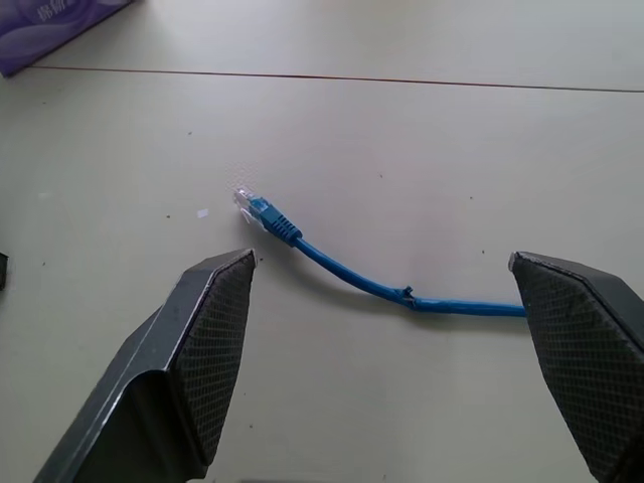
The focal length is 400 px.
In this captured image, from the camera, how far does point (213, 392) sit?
0.229 feet

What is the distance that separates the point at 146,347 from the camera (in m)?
0.061

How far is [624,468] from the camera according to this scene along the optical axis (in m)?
0.063

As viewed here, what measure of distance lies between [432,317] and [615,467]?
9.6cm

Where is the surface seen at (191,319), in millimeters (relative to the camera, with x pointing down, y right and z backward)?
(13, -20, -65)

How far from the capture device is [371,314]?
0.162 m

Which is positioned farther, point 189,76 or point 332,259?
point 189,76

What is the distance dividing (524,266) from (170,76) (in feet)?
0.832

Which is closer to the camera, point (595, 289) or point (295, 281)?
point (595, 289)

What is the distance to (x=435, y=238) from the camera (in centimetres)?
17.6

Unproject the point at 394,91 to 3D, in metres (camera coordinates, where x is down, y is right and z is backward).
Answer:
(-0.088, 0.046, -0.232)

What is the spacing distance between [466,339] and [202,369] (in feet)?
0.378

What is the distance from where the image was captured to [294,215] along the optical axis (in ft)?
0.623

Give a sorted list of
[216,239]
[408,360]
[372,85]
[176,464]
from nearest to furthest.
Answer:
[176,464] < [408,360] < [216,239] < [372,85]

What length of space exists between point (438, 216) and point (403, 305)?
4.7 cm

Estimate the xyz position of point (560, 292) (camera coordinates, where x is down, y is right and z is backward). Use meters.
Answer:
(0.010, 0.049, -0.079)

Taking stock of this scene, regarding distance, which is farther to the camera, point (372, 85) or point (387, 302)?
point (372, 85)

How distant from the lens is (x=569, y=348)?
0.247 feet

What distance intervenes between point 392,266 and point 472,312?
0.121 ft

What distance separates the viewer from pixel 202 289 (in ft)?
0.235

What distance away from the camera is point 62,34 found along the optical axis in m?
0.305

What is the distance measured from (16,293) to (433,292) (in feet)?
0.629

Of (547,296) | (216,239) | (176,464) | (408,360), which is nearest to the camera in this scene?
(176,464)
